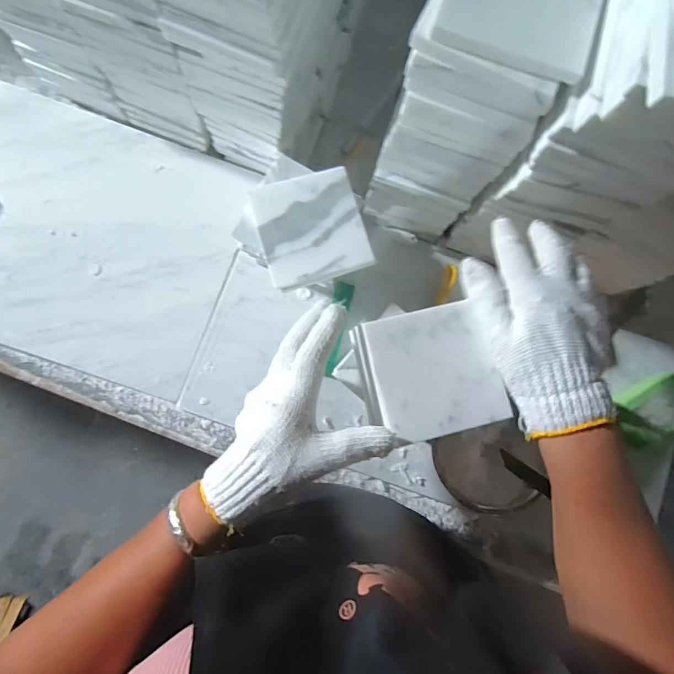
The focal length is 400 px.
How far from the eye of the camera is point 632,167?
0.274 m

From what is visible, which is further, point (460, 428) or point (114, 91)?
point (114, 91)

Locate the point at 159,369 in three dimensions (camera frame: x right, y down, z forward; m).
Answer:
(-0.214, 0.040, 0.479)

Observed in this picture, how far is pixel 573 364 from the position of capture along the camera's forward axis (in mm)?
272

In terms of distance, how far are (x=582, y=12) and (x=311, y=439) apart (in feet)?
1.100

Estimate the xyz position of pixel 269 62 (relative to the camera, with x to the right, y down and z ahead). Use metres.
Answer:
(-0.056, -0.227, 0.328)

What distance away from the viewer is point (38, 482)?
1147 millimetres

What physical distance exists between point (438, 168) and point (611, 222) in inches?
6.28

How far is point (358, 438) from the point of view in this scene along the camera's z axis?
0.291 m

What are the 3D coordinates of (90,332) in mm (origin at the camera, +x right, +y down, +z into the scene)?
(-299, -6, 480)

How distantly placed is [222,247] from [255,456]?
0.305 metres

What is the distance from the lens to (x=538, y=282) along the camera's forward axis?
295 millimetres

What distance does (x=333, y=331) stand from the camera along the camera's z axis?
1.022 ft

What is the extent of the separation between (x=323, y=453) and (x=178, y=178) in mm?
403

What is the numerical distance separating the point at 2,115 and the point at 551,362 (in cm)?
65.0

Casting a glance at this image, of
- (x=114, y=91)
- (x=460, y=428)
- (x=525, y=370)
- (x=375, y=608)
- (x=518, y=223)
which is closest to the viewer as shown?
(x=375, y=608)

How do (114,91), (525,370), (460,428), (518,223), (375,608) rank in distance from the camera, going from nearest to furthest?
(375,608), (525,370), (460,428), (518,223), (114,91)

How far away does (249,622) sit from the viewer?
0.207 m

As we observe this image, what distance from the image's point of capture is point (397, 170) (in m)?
0.383

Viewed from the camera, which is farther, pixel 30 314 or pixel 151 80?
pixel 30 314

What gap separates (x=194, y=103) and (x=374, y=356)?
0.336 m

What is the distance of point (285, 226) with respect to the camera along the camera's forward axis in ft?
1.259

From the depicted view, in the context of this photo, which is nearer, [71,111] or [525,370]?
[525,370]
